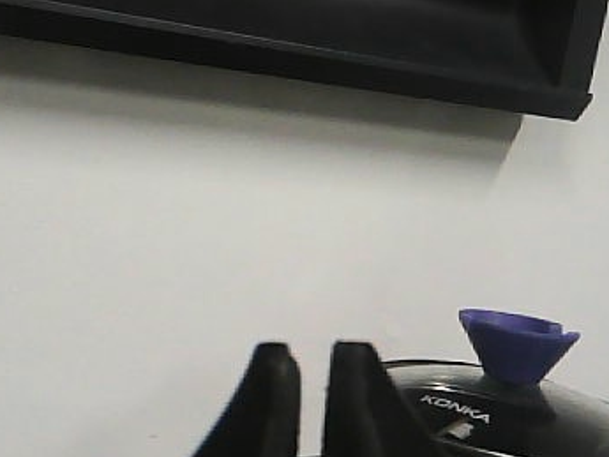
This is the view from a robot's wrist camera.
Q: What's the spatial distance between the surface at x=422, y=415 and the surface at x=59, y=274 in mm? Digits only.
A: 298
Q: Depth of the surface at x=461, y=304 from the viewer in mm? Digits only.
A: 760
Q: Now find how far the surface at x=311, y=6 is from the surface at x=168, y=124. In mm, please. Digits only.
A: 130
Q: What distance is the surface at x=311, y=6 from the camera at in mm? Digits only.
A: 598
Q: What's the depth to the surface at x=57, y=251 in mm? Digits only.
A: 593
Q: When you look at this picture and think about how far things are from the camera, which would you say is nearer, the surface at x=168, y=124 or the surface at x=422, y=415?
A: surface at x=422, y=415
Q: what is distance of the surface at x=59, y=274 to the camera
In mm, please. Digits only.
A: 597
